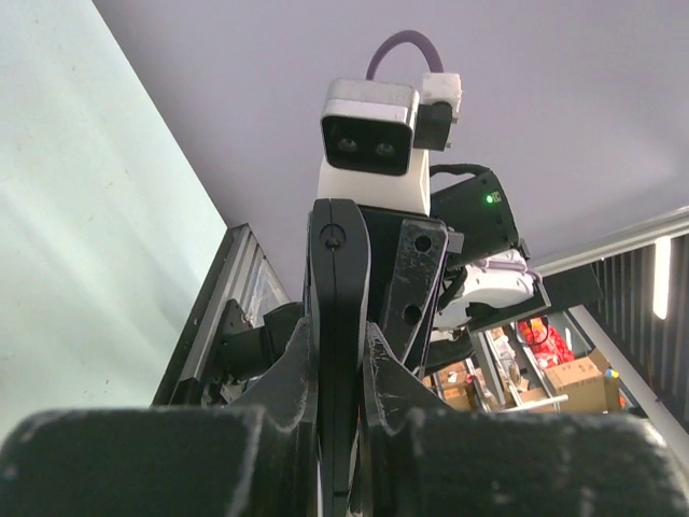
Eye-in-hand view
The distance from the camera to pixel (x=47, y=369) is 31.8 centimeters.
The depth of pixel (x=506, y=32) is 63.0 centimeters.
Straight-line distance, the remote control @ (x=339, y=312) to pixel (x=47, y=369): 32.7 centimeters.
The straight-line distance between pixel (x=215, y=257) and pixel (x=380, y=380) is 60.9 centimeters.
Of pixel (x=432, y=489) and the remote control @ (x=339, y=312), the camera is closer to pixel (x=432, y=489).
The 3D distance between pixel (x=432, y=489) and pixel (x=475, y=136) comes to 75.4 centimeters.
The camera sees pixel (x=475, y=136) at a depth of 72.1 centimeters.
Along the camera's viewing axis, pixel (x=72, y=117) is 43.1 centimeters out.
